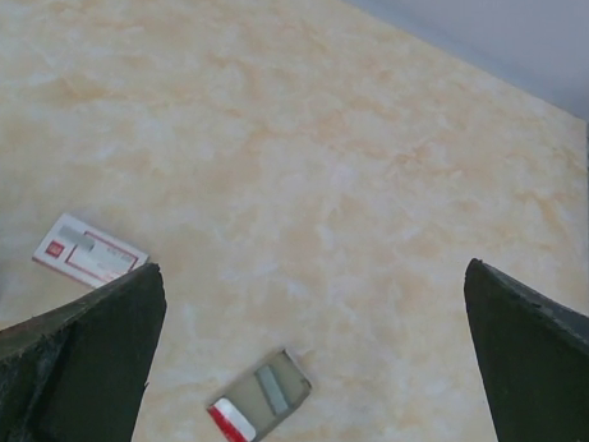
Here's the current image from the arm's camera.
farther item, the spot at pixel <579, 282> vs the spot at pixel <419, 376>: spot at pixel <579, 282>
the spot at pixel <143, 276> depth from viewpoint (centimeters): 13.3
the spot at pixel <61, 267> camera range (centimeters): 36.5
